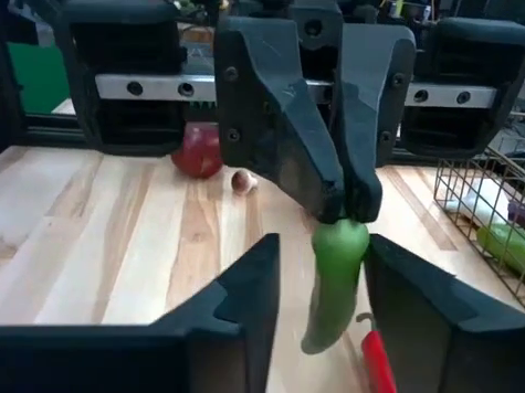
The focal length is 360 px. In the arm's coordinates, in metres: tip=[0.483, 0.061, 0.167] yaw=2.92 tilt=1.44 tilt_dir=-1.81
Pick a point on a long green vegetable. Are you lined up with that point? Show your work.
Long green vegetable: at (335, 272)
Where the gripper would land if lowered straight down: (330, 252)
Error right in the picture: about -0.001 m
Error up in the picture: about -0.014 m
Picture right, in the arm's axes = (cos(yaw), sin(yaw)) = (cos(2.92), sin(2.92)) = (-0.976, 0.220)
Picture up, in the arm's axes = (-sin(yaw), cos(yaw)) = (-0.220, -0.976)
Move = error right * picture right + error up * picture up = -0.001 * (-0.976, 0.220) + (-0.014) * (-0.220, -0.976) = (0.004, 0.013) m
Target = tip + move = (0.483, 0.061) + (0.004, 0.013) = (0.487, 0.074) m
Distance to move = sqrt(0.004^2 + 0.013^2) = 0.014 m
Lined up (within 0.02 m)? 0.014 < 0.02, so yes
